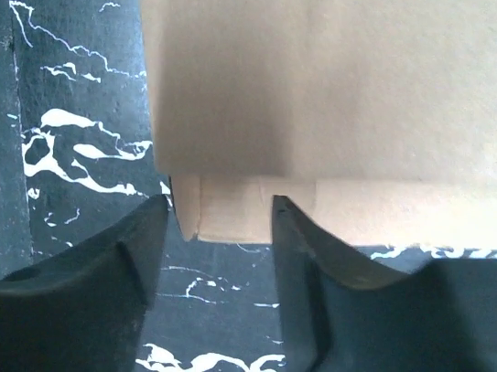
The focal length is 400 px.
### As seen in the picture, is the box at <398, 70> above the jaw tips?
yes

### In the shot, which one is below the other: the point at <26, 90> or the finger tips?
the finger tips

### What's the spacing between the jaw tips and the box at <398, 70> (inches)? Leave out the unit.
3.1

